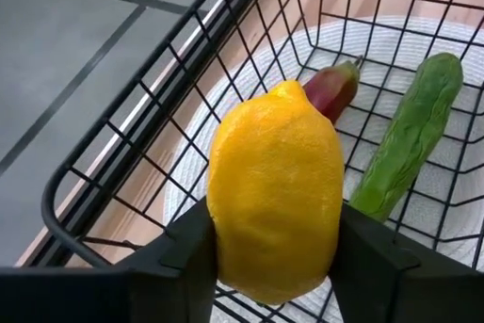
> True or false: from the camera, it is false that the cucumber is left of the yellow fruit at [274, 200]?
true
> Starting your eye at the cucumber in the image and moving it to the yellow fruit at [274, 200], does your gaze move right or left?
left
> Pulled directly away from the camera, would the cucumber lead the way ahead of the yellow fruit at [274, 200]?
yes
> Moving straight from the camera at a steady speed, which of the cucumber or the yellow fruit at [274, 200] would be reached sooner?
the yellow fruit
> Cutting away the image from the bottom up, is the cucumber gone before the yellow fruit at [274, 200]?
no
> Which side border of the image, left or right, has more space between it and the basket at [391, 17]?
left
